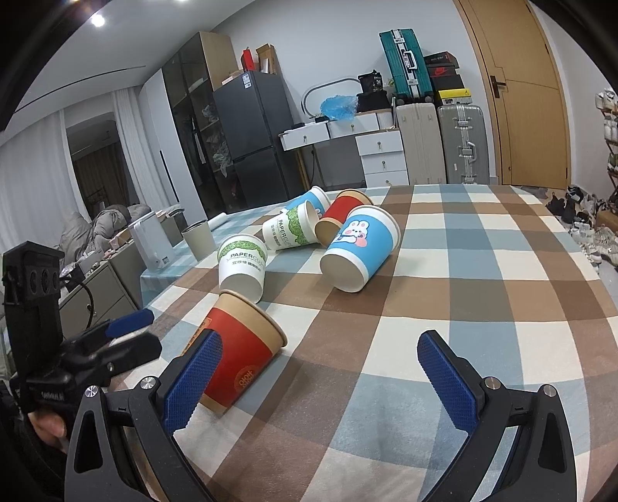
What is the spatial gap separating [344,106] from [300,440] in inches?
81.72

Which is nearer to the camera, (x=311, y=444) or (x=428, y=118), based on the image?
(x=311, y=444)

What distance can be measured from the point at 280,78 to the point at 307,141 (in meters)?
0.878

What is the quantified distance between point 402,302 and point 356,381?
0.097 metres

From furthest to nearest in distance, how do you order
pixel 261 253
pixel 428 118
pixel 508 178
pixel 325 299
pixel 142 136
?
pixel 142 136 → pixel 508 178 → pixel 428 118 → pixel 261 253 → pixel 325 299

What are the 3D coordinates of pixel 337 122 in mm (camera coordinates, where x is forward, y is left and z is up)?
(1708, -144, 1199)

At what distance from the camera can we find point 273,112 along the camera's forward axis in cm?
184.2

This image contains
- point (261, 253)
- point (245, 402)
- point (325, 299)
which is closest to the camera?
point (245, 402)

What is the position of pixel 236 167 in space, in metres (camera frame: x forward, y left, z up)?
(2.151, 0.839, 1.007)

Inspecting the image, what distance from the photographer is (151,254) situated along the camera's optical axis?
77.3 cm

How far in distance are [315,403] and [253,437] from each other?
5.6cm

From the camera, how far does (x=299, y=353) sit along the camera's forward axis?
206 mm

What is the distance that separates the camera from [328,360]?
192 millimetres

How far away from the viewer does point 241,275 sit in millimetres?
259

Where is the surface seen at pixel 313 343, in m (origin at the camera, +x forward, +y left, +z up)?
(0.212, 0.006, -0.071)

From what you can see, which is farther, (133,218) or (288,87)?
(288,87)

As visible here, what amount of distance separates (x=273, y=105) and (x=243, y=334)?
2302 mm

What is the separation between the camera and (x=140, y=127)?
220.3 centimetres

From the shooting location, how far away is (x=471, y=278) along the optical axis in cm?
22.4

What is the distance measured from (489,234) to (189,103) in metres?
3.108

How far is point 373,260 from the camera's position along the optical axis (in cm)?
24.7

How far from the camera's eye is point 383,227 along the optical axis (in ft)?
0.859
